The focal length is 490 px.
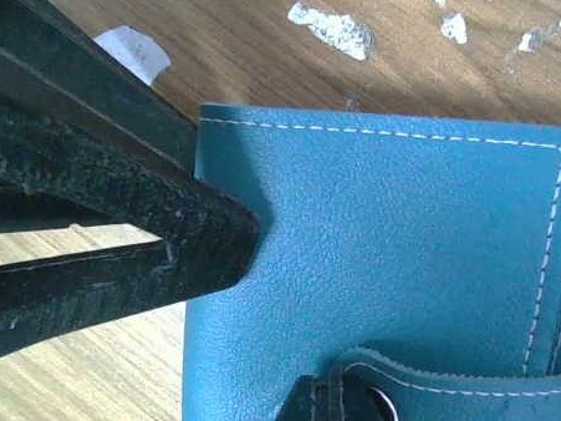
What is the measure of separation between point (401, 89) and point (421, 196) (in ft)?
0.10

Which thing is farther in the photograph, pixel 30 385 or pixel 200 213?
pixel 30 385

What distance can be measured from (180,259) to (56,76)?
4.1cm

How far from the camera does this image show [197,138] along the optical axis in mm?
97

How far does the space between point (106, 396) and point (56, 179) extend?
0.289ft

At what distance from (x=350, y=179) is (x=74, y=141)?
4.5 cm

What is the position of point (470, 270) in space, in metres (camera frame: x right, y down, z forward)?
(0.034, 0.011, 0.082)

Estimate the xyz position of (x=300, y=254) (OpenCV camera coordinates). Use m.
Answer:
(0.004, 0.008, 0.091)

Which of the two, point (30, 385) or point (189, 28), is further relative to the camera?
point (30, 385)

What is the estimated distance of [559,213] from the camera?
0.08 m

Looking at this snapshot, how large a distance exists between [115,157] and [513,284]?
6.7cm

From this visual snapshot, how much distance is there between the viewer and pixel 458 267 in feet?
0.27

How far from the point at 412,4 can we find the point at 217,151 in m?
0.05

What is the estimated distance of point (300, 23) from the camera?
0.351 feet

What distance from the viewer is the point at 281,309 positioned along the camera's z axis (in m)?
0.09

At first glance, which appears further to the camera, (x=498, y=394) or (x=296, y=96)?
(x=296, y=96)

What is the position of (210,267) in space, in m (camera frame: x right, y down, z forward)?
(-0.012, 0.010, 0.088)

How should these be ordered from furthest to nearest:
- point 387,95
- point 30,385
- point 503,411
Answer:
point 30,385, point 387,95, point 503,411

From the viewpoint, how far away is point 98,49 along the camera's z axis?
0.10 m

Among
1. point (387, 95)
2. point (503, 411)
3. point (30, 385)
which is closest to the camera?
point (503, 411)

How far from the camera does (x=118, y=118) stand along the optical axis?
0.10m

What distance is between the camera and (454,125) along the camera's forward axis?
0.08m

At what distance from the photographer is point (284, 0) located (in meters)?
0.11
